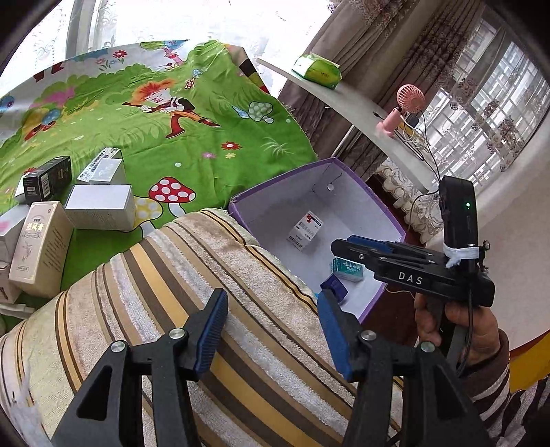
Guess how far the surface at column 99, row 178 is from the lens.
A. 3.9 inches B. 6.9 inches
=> B
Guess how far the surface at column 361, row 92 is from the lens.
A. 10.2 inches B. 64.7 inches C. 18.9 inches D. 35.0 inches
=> D
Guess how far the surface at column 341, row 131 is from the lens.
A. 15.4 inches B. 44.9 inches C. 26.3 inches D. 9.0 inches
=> B
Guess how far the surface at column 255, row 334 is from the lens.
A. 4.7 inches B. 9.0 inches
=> A
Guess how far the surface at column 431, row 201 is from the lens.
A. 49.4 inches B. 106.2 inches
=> A
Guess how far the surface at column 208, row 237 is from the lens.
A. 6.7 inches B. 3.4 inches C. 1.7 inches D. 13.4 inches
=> A
